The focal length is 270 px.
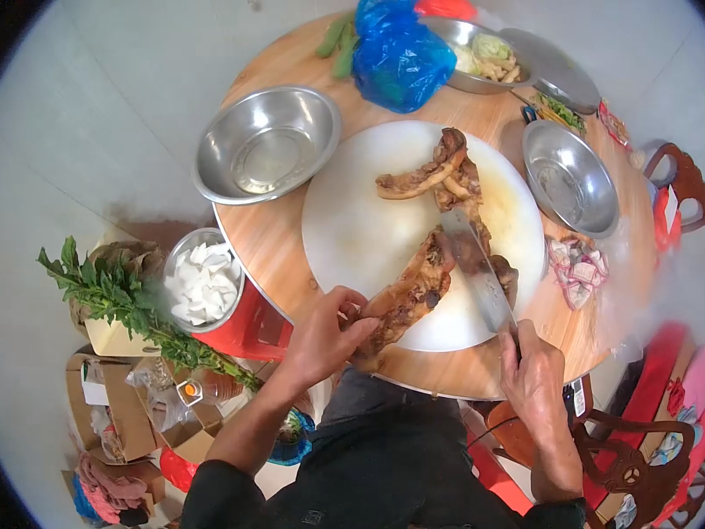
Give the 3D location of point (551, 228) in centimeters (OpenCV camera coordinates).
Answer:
(40.1, -7.5, 43.7)

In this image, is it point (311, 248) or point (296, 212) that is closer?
point (311, 248)

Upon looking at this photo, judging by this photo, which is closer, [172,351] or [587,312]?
[587,312]

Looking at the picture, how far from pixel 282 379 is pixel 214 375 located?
2.562 feet

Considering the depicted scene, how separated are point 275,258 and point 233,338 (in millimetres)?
380

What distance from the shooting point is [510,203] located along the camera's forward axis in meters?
0.425

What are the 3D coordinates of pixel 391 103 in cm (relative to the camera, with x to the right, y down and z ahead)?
(7.7, -34.2, 49.9)

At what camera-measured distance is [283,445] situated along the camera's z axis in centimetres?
80.4

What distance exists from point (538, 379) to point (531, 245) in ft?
0.865

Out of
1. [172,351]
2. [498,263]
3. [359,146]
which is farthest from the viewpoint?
[172,351]

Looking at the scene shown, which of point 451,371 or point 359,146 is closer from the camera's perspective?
point 451,371

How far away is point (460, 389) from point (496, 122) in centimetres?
57.8

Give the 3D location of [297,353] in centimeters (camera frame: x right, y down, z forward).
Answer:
(-6.4, 10.1, 29.5)

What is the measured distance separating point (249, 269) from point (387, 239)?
235mm

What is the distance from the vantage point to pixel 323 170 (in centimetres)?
44.1

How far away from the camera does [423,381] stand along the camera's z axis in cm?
38.9

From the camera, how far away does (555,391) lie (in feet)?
0.726

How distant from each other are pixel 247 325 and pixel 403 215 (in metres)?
0.521

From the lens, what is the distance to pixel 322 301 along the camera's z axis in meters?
0.321

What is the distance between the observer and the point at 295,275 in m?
0.434

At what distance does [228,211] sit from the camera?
0.464 m

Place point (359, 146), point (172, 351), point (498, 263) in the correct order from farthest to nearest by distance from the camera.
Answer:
point (172, 351)
point (359, 146)
point (498, 263)

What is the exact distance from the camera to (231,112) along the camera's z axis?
1.399ft
